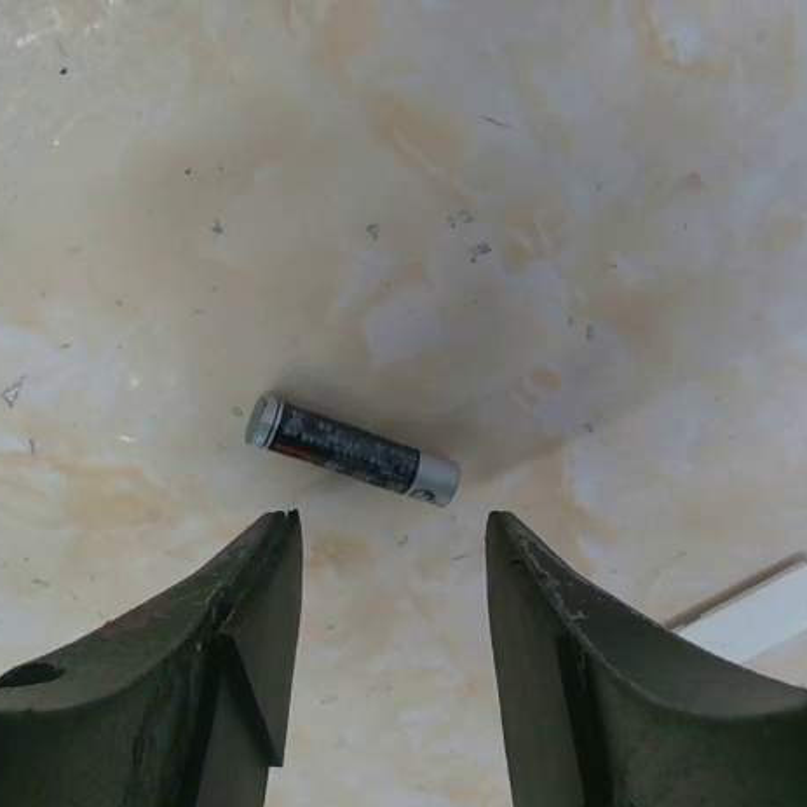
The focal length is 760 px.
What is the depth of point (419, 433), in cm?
15.3
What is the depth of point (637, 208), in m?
0.133
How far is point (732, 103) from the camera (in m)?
0.126
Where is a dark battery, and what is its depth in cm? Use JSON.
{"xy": [291, 431], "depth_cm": 14.1}
